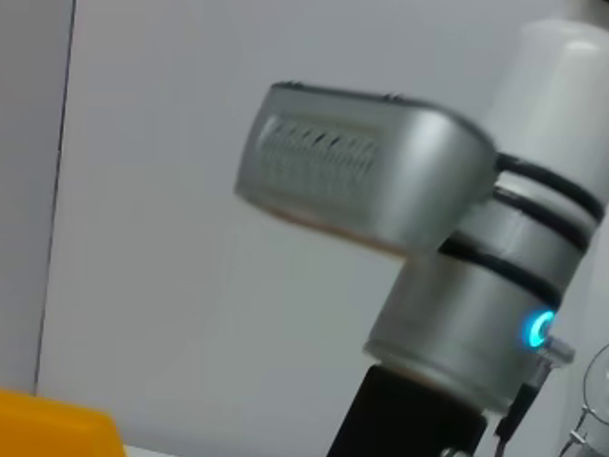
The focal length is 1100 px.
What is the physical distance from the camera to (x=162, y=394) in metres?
0.87

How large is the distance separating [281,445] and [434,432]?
1.580 feet

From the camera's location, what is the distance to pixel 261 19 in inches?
32.86

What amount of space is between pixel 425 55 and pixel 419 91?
0.084 ft

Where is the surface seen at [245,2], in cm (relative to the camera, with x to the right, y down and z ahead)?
(-4.4, -16.7, 83.6)

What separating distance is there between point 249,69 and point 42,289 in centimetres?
24.1

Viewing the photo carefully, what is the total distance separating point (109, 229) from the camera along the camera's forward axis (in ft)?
2.86

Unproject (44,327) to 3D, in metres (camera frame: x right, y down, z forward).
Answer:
(-0.212, 0.080, 0.887)

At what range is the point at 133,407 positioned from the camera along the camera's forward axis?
2.885ft

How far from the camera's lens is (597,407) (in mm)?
2091

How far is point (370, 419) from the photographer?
0.40 m

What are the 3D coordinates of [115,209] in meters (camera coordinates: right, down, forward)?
(-0.149, -0.015, 0.869)

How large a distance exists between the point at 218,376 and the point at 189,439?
0.06m

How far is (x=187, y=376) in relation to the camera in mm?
869

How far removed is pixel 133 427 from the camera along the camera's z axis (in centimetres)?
87.9

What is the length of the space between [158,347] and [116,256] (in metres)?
0.08

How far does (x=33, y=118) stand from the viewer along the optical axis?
815 millimetres

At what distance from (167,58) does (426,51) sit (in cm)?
19.5
